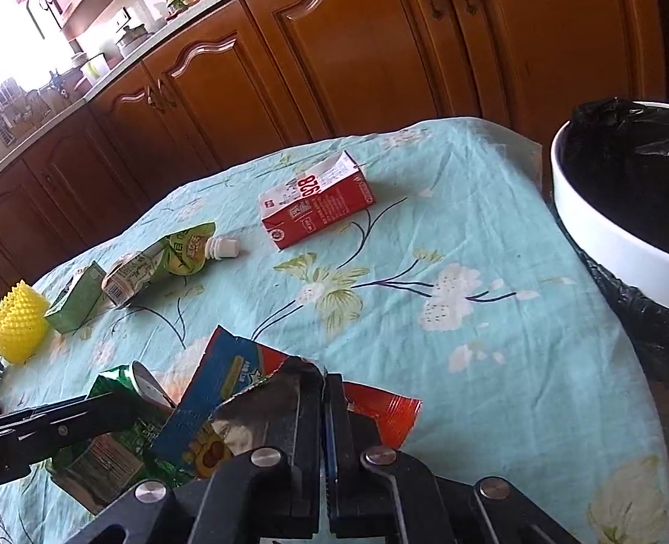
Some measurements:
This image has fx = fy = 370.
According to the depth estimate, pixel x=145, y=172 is 52.1 in from the camera.
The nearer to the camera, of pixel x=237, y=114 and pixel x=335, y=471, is pixel x=335, y=471.
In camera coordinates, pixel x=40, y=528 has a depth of 6.0 in.
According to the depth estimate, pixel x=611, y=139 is 8.6 in from the camera.
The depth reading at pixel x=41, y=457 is 4.0 in.
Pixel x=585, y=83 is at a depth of 22.2 in.
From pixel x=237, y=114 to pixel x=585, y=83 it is 35.6 in.
